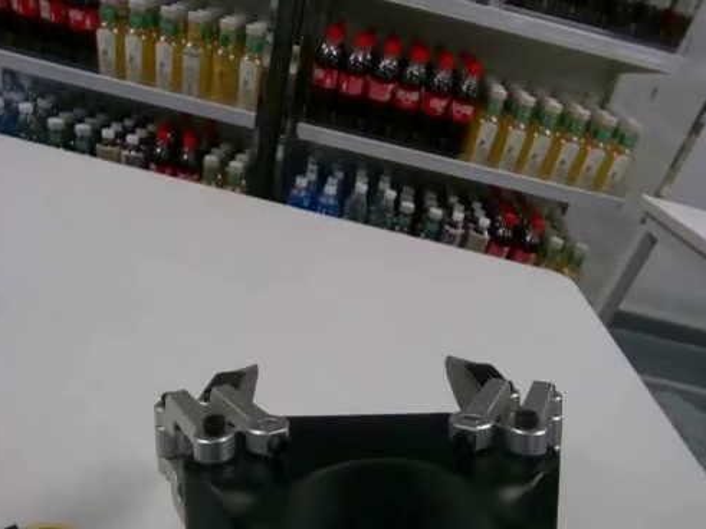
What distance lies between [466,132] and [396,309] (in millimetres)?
933

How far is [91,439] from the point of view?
0.260 m

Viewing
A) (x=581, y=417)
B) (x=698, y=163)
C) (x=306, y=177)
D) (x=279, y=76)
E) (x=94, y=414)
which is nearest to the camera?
(x=94, y=414)

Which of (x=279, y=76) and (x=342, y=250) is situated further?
(x=279, y=76)

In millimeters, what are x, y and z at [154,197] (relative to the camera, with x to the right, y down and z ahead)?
(-218, -73, 519)

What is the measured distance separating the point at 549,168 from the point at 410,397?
3.558 ft

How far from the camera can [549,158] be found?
1.248 m

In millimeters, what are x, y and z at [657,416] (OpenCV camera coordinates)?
(253, 126, 397)

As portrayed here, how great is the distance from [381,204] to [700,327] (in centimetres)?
182.4

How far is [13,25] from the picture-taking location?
117.7 centimetres

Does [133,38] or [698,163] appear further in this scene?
[698,163]

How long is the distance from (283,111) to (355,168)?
1.219 ft

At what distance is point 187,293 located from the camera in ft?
1.282

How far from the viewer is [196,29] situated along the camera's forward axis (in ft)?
3.832

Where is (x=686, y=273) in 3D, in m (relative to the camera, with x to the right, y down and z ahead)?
(1.447, 0.041, 2.083)

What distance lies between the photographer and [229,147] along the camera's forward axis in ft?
4.649

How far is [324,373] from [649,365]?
2162 mm

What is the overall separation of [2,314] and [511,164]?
1.183 metres

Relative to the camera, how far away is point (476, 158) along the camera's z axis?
1259 millimetres

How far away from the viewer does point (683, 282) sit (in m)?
2.102

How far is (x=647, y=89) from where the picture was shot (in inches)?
51.89

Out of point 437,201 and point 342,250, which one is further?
point 437,201

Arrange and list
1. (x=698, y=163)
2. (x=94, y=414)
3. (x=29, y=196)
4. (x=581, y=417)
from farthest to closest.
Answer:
(x=698, y=163) > (x=29, y=196) > (x=581, y=417) > (x=94, y=414)
